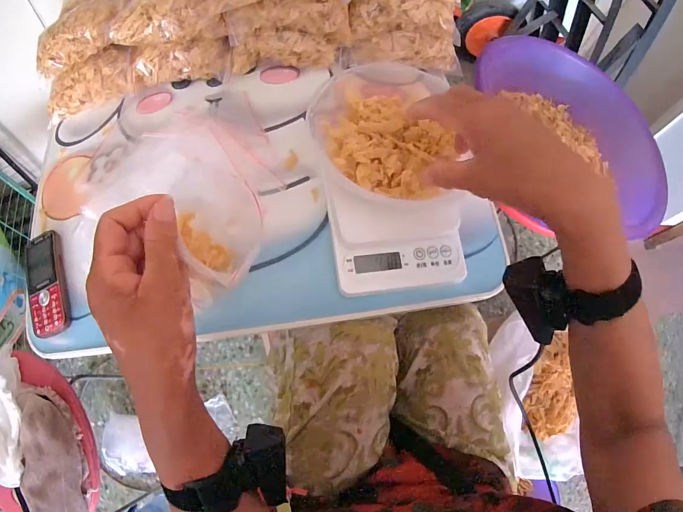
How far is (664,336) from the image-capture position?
0.930 meters

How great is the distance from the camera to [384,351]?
37.3 centimetres

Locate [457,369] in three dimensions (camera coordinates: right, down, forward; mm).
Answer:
(135, 130, 405)

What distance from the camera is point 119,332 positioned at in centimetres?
18.7

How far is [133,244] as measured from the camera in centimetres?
21.9

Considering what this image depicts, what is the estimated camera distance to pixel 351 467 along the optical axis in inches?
13.20

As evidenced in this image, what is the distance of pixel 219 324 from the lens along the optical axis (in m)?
0.341

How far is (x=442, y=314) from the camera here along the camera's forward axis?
0.424 metres

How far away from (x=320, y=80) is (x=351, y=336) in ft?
1.066

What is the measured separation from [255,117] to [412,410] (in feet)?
1.330

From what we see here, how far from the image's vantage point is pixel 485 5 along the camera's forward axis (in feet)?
3.169

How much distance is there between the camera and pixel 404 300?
1.199 feet

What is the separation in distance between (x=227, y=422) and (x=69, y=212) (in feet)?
2.045

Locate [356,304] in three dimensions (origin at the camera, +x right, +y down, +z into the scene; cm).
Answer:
(1.4, 4.7, 36.0)

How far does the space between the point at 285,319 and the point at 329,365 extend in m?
0.061

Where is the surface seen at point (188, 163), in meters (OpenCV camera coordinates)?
(-0.163, -0.102, 0.370)
